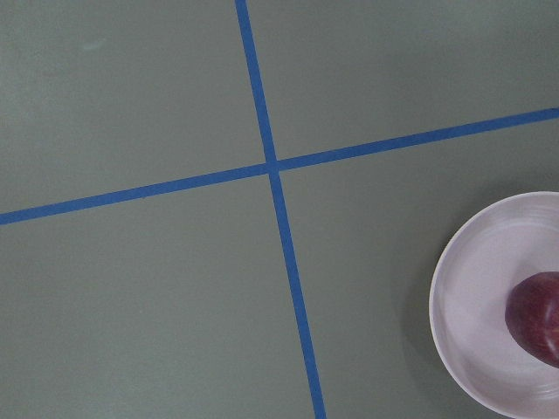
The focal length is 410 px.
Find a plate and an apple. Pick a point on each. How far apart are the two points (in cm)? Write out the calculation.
Plate: at (472, 305), depth ≈ 37.0 cm
Apple: at (537, 317), depth ≈ 31.6 cm
Gap across the image ≈ 2.7 cm
Depth gap = 37.0 - 31.6 = 5.4 cm
Straight-line distance = √(gap across the image² + depth gap²) = √(2.7² + 5.4²) = 6.0 cm
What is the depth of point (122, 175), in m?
0.378
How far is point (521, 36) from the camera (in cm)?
37.7
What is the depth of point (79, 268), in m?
0.379
